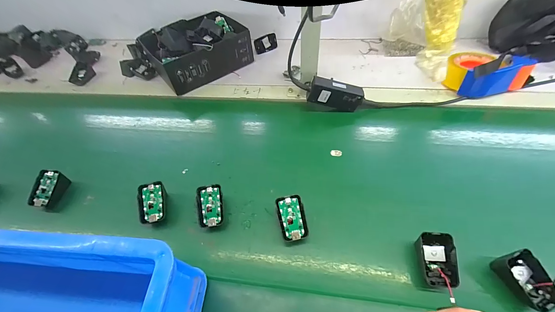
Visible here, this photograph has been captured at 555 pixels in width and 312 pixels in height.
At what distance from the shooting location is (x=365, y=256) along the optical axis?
1.264ft

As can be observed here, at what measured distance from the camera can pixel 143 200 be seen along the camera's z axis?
1.390ft

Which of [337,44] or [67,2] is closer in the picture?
[337,44]

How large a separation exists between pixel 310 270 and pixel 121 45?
36.08 inches

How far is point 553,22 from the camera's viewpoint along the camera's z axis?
0.634 metres

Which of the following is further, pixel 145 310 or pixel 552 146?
pixel 552 146

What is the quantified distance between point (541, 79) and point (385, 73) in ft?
1.152

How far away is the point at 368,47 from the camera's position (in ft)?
2.355

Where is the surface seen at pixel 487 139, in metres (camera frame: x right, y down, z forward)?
(0.416, -0.032, 0.490)

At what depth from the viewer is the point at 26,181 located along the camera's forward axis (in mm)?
616

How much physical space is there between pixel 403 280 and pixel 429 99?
15.95 inches

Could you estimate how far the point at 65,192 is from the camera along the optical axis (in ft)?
1.631

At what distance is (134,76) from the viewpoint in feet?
2.305

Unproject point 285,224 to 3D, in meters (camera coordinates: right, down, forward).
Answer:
(0.013, 0.109, 0.393)

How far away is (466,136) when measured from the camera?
1.647 feet

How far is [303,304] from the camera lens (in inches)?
13.33

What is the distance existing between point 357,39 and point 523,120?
46.5 centimetres

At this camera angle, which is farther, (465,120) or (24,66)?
(24,66)

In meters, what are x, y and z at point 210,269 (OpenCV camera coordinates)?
(-0.100, 0.168, 0.363)

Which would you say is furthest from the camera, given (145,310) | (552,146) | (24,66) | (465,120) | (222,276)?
(24,66)

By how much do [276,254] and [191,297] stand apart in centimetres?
13.3

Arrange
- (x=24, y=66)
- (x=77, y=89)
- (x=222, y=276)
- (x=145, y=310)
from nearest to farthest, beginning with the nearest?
(x=145, y=310), (x=222, y=276), (x=77, y=89), (x=24, y=66)

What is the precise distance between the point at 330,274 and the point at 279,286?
77mm
